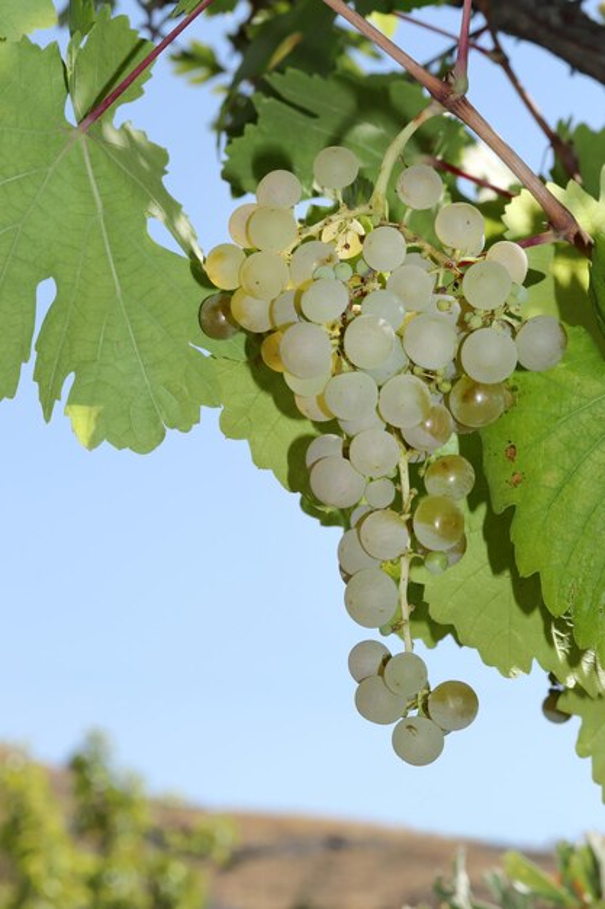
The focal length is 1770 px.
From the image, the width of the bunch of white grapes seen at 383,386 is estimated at 0.106 metres.
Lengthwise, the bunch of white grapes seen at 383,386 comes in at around 0.185 metres.
